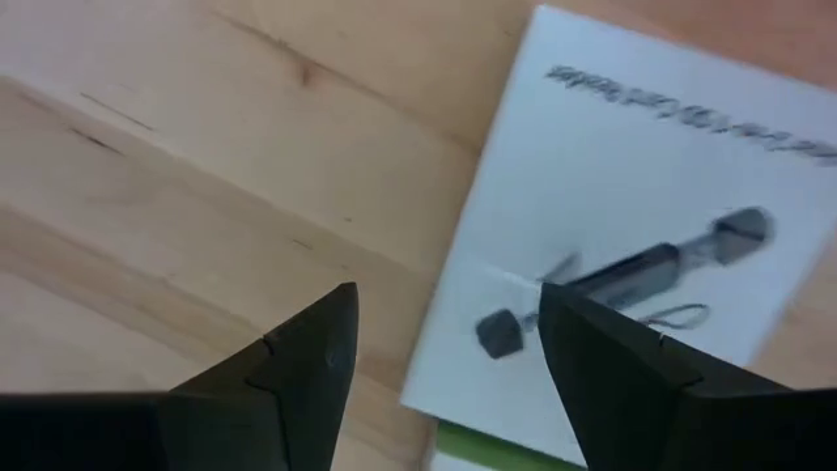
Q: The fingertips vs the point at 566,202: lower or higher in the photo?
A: lower
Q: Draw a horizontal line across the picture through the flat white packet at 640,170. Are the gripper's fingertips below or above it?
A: below
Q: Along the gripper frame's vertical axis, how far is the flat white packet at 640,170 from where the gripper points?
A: up 0.032 metres
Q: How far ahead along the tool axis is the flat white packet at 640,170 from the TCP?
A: 0.019 metres
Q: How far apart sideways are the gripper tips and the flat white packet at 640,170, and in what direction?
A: right 0.051 metres
